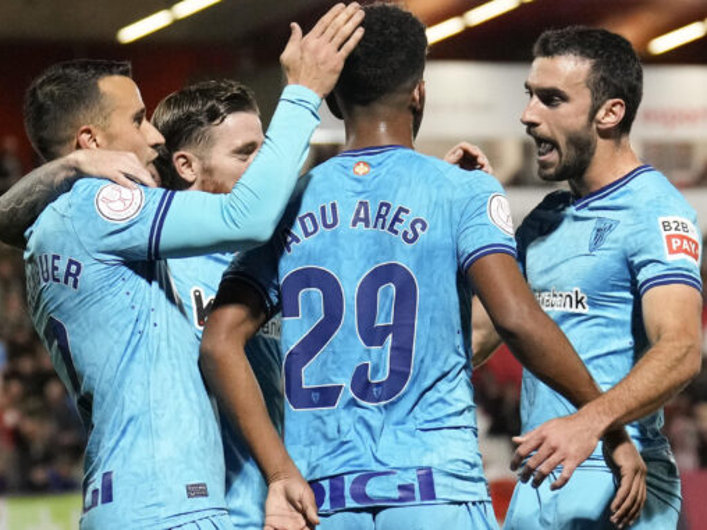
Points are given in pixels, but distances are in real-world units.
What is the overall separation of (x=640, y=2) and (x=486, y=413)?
13.4 metres

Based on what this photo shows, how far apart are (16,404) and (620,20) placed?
17902 mm

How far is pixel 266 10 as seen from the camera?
4260cm

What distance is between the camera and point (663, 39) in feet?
150

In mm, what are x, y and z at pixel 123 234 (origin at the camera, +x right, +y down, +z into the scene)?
(-576, -77, 6615)

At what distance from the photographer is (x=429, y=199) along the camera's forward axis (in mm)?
6254

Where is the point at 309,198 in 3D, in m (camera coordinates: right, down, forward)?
(-0.11, -0.16, 6.42)

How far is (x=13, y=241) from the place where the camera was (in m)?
7.41

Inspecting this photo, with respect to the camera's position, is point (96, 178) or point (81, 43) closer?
point (96, 178)

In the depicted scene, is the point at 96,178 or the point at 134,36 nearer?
the point at 96,178

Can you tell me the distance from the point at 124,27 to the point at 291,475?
4197cm

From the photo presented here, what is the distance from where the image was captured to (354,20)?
6316mm

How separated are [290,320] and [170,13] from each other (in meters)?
39.1

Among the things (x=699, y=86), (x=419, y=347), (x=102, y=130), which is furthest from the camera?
(x=699, y=86)

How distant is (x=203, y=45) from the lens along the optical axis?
49412mm

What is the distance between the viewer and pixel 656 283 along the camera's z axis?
23.2ft

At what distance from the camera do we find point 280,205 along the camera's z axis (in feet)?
20.5

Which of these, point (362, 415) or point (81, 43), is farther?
point (81, 43)

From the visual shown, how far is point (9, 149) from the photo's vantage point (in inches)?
1650

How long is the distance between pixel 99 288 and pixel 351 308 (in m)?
0.83

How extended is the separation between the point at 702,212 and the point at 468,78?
15.8ft

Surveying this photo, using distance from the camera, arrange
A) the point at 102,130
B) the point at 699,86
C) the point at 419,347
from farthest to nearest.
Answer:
the point at 699,86 > the point at 102,130 > the point at 419,347

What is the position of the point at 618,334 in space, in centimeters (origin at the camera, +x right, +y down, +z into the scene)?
(74, 19, 740)
